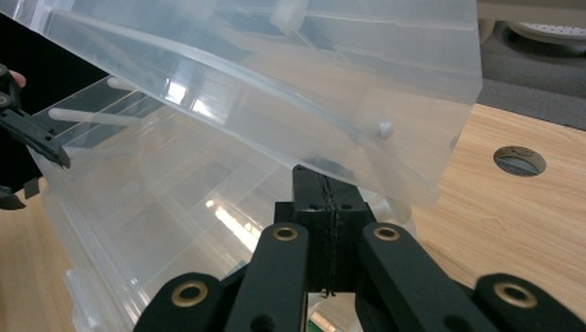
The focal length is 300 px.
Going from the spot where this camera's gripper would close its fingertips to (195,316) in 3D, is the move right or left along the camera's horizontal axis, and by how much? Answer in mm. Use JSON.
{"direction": "left", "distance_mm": 26}

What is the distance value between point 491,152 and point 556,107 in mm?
1167

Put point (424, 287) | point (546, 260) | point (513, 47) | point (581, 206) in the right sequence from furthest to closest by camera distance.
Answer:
point (513, 47)
point (581, 206)
point (546, 260)
point (424, 287)

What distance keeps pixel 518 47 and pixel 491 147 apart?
1.575 meters

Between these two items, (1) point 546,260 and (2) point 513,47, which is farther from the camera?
(2) point 513,47

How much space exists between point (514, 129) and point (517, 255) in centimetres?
17.9

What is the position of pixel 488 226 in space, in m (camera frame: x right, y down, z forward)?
(0.192, 0.059, 0.292)

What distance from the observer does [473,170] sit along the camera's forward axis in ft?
1.121

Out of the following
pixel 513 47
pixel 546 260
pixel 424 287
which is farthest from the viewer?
pixel 513 47

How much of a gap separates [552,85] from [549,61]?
0.641 feet

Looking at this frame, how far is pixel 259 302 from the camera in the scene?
5.3 cm

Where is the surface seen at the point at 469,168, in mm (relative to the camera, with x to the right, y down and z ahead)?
(204, 3, 345)

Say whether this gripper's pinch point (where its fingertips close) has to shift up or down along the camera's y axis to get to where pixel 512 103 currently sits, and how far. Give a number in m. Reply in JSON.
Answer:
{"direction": "up", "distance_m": 0.266}

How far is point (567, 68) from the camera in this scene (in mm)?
1319

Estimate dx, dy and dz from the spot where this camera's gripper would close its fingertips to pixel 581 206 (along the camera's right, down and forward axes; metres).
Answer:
(0.268, 0.033, 0.175)

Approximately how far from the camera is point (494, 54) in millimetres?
1510

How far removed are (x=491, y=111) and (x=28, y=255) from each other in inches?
25.14

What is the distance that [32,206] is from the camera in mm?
455

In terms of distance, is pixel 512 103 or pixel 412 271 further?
pixel 512 103

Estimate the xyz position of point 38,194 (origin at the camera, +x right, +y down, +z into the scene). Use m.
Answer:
(-0.405, 0.046, 0.475)

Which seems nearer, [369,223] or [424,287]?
[424,287]

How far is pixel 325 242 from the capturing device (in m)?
0.083

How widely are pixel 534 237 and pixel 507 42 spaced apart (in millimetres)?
1731

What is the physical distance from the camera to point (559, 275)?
250 mm

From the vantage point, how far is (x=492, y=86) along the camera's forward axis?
1.336 m

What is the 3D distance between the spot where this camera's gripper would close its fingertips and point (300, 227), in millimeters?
37

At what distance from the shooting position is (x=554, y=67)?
134.5 cm
